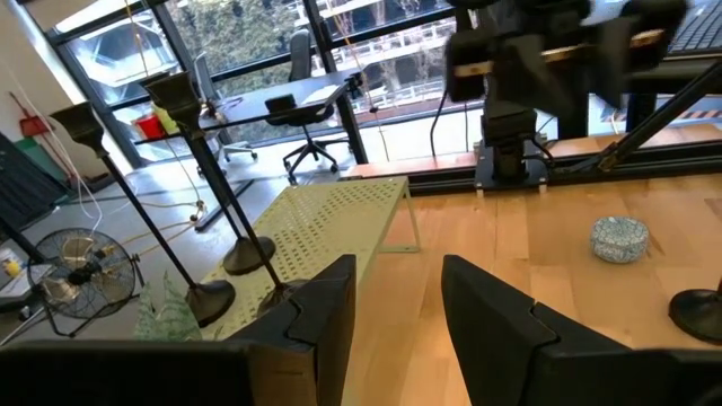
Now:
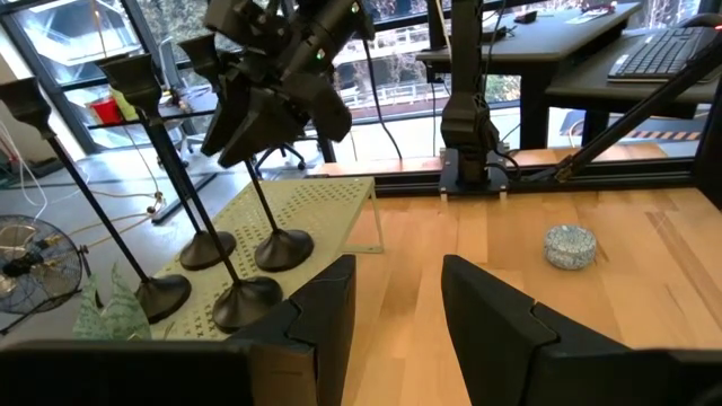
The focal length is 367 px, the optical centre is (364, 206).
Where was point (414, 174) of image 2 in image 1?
[448, 171]
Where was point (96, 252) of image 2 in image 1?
[146, 259]
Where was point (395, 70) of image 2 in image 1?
[423, 67]
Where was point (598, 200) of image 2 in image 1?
[648, 188]
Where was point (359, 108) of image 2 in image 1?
[388, 108]
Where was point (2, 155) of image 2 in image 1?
[62, 172]
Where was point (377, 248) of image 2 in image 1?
[413, 248]
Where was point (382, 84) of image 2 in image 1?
[411, 81]
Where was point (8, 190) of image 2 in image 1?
[68, 205]
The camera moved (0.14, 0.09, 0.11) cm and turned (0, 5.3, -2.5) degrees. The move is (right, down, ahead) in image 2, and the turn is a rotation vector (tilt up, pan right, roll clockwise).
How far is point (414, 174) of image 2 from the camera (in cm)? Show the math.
Match in image 1: (448, 171)
Lens distortion: small
With the camera's turn undone = (448, 171) rotated by (0, -5.3, 2.5) degrees = (414, 174)
Shift in x = 414 - 414 = 0 px, too small to triangulate
Depth by eye ~ 78.0 cm
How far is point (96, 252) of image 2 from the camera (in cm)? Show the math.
Match in image 1: (146, 259)
Lens distortion: small
With the camera's turn undone = (146, 259) rotated by (0, -5.3, 2.5) degrees = (95, 251)
Shift in x = 95 - 96 = -1 px, too small to triangulate
Depth by eye ~ 246.3 cm
